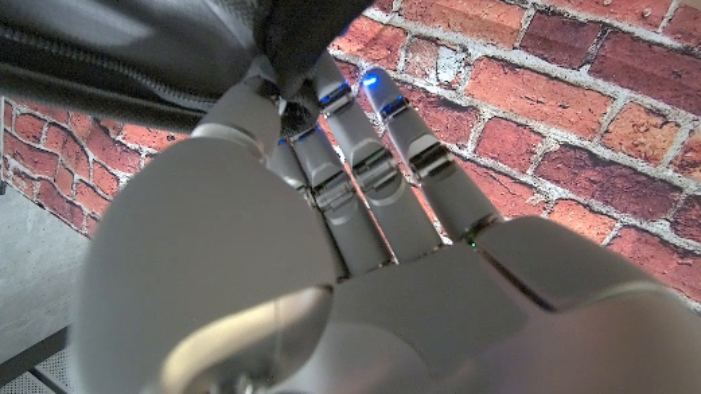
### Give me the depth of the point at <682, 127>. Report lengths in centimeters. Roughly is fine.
Depth: 41 cm.

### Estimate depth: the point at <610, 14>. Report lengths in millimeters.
401 mm from the camera.

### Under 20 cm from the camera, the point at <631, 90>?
no

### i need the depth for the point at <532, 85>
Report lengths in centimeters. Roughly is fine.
About 44 cm.

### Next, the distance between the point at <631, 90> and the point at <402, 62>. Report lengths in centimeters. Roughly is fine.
Just about 31 cm.

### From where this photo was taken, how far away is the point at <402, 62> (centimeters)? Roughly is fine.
Around 47 cm.

